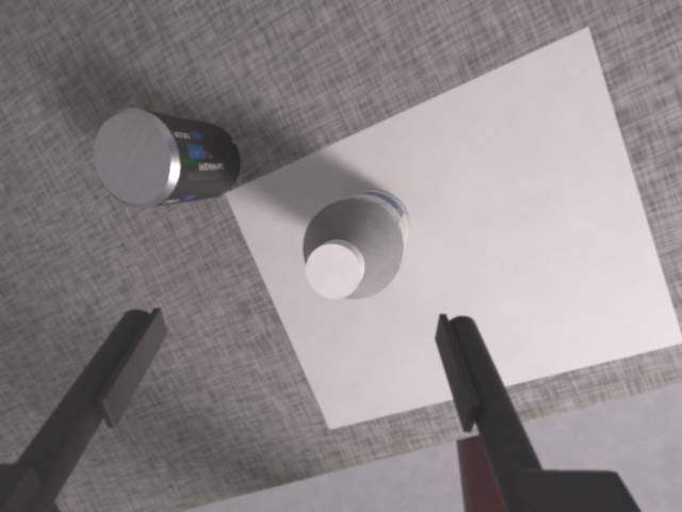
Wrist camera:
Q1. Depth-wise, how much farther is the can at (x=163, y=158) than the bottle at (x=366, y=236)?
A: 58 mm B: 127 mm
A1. A

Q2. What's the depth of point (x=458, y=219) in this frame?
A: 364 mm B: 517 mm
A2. A

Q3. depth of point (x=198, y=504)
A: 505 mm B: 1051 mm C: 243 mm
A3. A

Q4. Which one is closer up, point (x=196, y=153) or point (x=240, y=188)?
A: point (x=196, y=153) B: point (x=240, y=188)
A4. A

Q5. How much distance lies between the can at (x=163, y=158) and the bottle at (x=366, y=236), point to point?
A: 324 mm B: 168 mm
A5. B

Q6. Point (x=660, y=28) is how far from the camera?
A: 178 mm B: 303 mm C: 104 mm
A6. B

